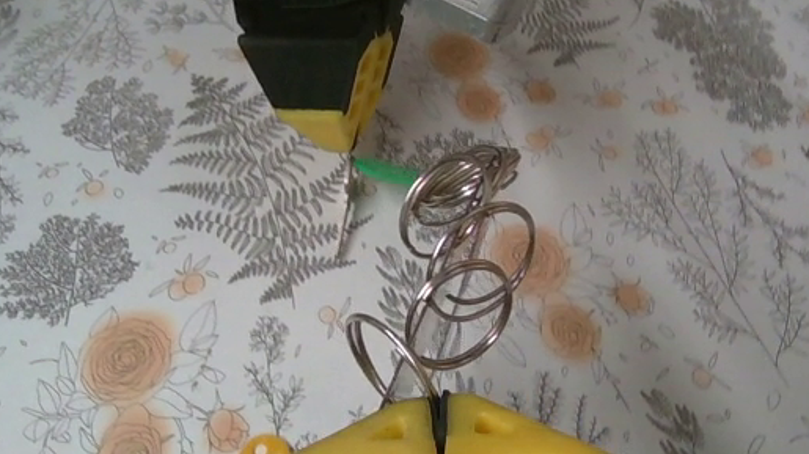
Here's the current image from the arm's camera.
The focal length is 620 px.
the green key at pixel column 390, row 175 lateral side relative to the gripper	left
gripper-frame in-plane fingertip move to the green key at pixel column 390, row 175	2 centimeters to the left; 5 centimeters down
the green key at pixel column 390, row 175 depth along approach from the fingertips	23 centimeters
